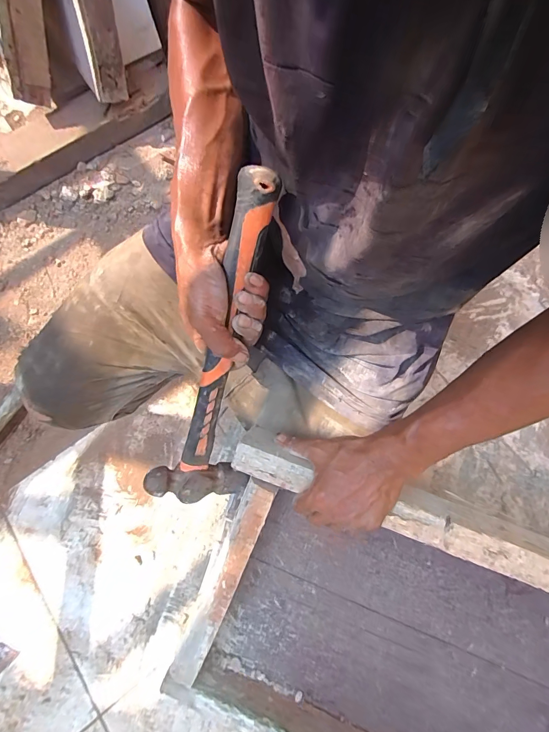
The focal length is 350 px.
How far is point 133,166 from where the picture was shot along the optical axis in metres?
0.871

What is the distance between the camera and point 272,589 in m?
0.506

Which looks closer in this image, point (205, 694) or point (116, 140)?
point (205, 694)

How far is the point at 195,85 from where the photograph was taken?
32.0 centimetres

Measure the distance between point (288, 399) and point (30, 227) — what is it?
0.798 metres

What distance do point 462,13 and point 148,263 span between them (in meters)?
0.358

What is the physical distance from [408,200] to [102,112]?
93.2 cm

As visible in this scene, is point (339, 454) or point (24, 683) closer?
point (339, 454)

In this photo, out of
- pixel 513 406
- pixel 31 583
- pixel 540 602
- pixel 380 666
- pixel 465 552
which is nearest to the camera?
pixel 513 406

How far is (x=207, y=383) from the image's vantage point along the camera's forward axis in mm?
378

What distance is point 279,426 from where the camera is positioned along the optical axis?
0.476m

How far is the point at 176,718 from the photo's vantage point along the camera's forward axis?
552 mm

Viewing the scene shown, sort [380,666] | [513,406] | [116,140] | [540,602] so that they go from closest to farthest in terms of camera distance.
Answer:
[513,406] → [540,602] → [380,666] → [116,140]

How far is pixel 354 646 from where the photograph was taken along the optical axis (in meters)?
0.485

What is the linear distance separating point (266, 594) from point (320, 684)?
0.147 meters

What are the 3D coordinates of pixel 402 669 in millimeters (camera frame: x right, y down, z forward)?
(173, 407, 472)

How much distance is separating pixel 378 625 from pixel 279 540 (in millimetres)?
171

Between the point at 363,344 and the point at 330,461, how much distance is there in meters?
0.146

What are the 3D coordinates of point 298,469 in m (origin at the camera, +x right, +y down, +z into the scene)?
(0.029, 0.121, 0.413)

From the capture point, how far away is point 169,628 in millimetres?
588

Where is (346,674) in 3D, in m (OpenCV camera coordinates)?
(0.102, 0.431, 0.496)

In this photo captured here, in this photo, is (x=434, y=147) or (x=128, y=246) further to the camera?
(x=128, y=246)

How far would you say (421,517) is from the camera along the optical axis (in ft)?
1.278
